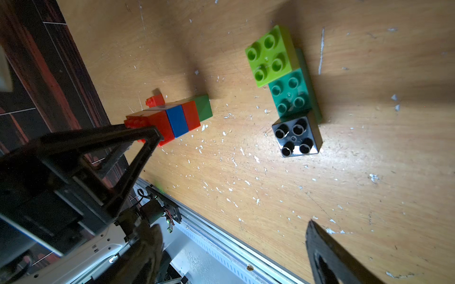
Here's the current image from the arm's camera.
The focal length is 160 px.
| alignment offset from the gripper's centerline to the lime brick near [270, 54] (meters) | right by 0.029, then up by 0.088 |
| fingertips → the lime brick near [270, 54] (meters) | 0.117 |
